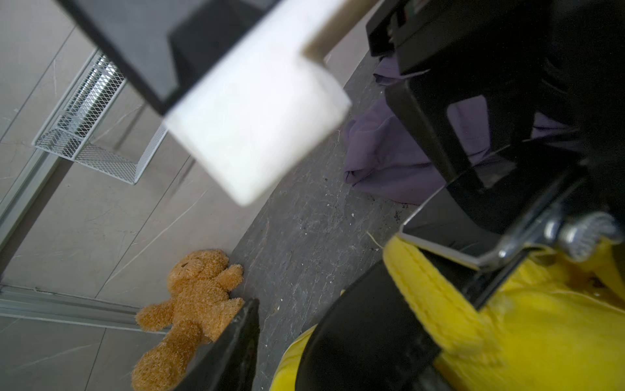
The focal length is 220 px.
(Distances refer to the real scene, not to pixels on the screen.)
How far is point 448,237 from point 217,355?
0.078 m

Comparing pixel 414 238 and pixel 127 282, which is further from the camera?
pixel 127 282

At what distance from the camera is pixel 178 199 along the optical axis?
0.545m

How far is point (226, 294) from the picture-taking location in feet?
1.691

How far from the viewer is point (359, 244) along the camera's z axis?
1.163 feet

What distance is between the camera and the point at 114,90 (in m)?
0.408

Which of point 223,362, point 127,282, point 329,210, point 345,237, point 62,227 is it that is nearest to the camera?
point 223,362

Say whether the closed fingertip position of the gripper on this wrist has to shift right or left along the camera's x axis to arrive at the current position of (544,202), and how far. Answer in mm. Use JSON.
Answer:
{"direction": "right", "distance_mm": 60}

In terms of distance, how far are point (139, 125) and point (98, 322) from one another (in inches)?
17.65

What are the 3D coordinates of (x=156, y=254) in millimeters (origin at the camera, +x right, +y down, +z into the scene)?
(-400, 164, 562)

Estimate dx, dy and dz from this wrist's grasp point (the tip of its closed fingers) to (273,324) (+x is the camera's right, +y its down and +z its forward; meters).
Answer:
(-0.071, 0.186, 0.306)

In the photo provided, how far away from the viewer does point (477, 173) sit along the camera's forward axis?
86 mm

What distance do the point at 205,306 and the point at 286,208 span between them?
0.261 meters

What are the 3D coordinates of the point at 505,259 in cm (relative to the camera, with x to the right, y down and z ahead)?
(4.7, 1.6, 5.3)

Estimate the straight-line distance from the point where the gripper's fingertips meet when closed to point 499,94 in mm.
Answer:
122

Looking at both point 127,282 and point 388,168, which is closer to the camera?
point 388,168

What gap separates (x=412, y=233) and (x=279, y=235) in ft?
1.490

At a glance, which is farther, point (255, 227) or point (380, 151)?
point (255, 227)

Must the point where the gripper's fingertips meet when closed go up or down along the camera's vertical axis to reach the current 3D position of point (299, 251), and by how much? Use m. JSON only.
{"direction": "down", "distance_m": 0.072}

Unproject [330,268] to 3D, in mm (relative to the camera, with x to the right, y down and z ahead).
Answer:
(32, 130, 370)

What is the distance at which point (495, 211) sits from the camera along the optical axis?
0.209 feet

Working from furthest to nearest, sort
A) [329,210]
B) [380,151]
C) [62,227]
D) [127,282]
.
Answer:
1. [127,282]
2. [62,227]
3. [329,210]
4. [380,151]

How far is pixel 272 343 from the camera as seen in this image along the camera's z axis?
38.3cm

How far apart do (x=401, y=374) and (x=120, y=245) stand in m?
0.673

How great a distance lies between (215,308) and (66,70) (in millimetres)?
489

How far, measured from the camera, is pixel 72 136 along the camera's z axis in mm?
373

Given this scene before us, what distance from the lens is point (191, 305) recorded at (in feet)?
1.541
